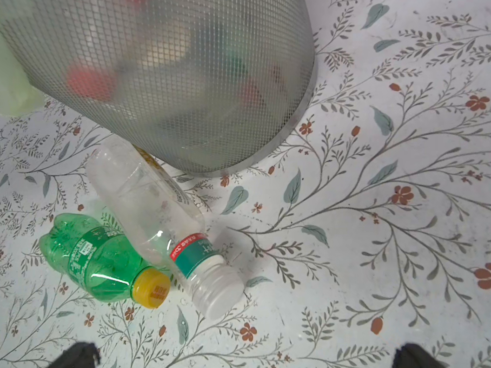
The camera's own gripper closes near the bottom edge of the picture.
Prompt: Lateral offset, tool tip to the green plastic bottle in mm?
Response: 146 mm to the left

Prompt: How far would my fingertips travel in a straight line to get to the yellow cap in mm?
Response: 198 mm

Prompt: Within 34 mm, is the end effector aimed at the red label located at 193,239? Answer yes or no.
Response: no

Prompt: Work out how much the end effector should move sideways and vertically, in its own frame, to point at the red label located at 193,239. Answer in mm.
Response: 44 mm to the left, then 72 mm down

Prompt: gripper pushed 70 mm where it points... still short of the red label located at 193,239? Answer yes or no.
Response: yes

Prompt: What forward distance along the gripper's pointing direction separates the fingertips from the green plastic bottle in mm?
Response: 174 mm

